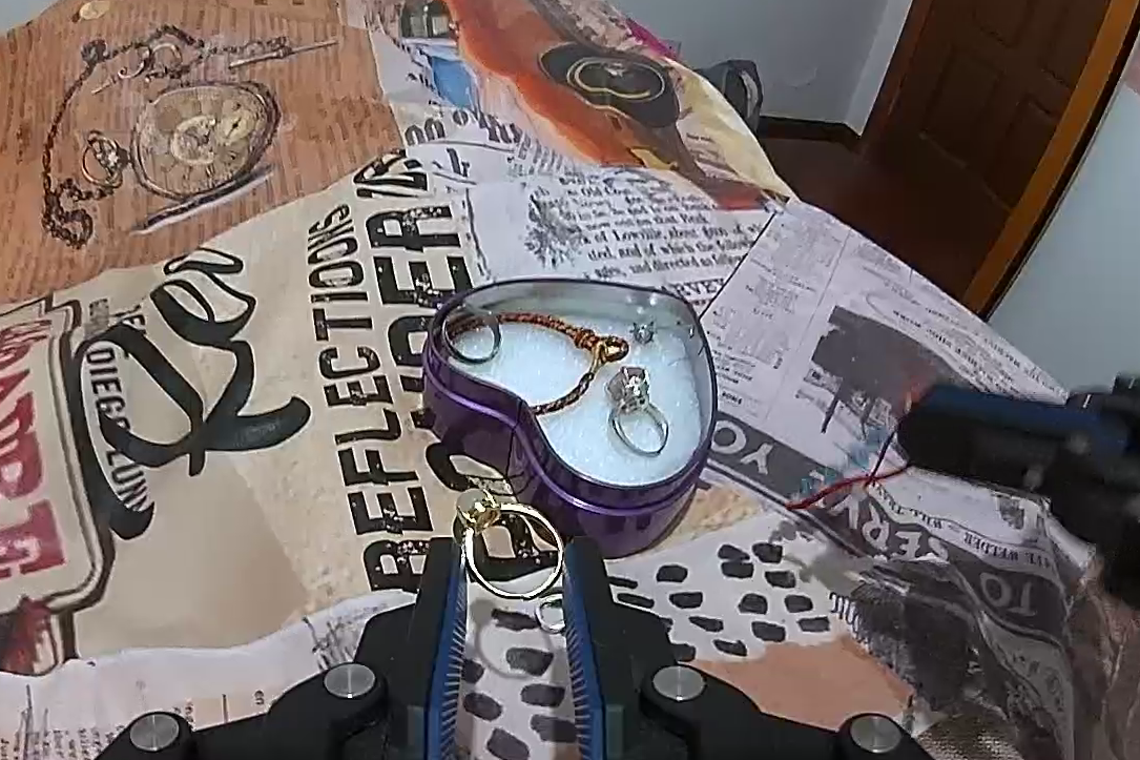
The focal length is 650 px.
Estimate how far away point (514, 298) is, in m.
0.24
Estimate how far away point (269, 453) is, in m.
0.20
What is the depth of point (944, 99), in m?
1.53
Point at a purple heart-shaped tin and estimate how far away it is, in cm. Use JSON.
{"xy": [570, 472], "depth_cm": 17.6}
